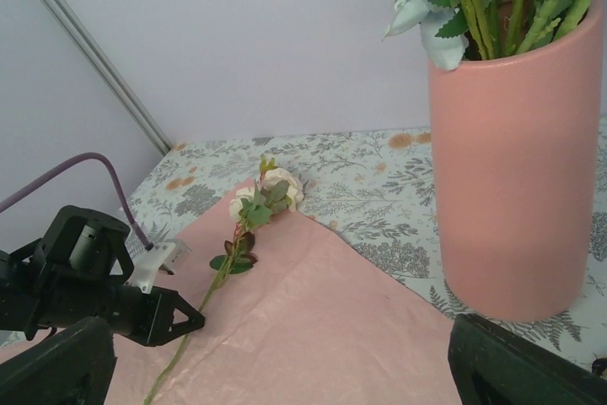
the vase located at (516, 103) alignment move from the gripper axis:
right by 13.0 cm; up by 3.7 cm
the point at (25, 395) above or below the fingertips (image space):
below
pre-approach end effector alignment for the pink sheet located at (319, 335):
right by 4.1 cm; down by 24.9 cm
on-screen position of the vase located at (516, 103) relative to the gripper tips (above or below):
above
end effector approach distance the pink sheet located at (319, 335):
24.9 cm
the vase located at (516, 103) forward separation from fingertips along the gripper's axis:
14.2 cm
